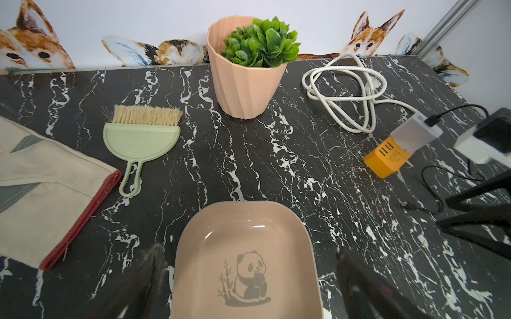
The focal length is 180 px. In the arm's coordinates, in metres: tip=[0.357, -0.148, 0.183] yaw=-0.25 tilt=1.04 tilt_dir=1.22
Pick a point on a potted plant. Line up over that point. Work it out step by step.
Potted plant: at (252, 47)
Where the gripper would land: (231, 267)
Gap right in the picture ≈ 0.010 m
Gap up in the picture ≈ 0.246 m
Picture right, in the arm's axes = (cos(yaw), sin(yaw)) = (cos(-0.25), sin(-0.25)) = (0.969, -0.247)
Picture up, in the arm's axes = (-sin(yaw), cos(yaw)) = (0.247, 0.969)
Move = gap right × picture right + gap up × picture up = 0.010 × (0.969, -0.247) + 0.246 × (0.247, 0.969) = (0.070, 0.236) m
New position = tip + move = (0.357, -0.148) + (0.070, 0.236) = (0.427, 0.088) m
Distance to move = √(0.070² + 0.236²) = 0.246 m
Lined up before moving (within 0.02 m)? 0.246 ≥ 0.02, so no
